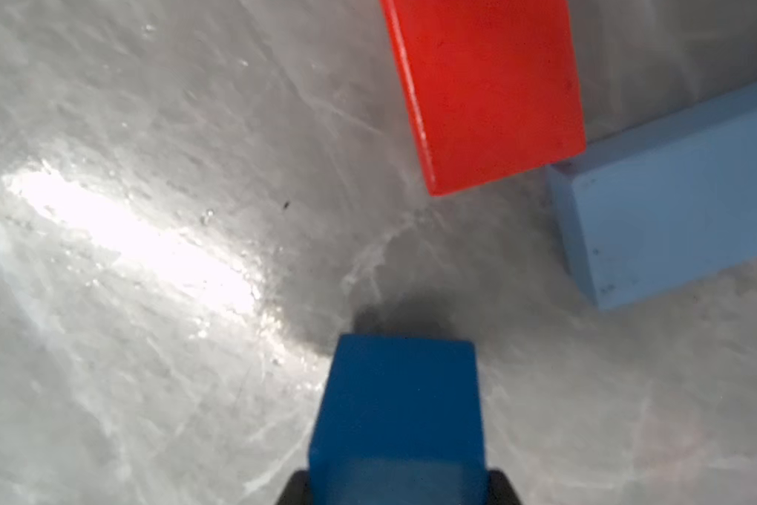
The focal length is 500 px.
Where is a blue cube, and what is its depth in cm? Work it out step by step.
Pixel: (397, 441)
Opposite edges: (309, 450), (484, 463)
Size in the image = √((484 − 309)² + (463 − 450)²) = 175 px
Physical size ≈ 3.0 cm
Distance from the camera = focal length × physical size / size in the image = 500 × 3.0 / 175 = 8.6 cm
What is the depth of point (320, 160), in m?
0.103
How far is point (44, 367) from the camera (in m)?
0.113
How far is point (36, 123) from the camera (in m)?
0.096
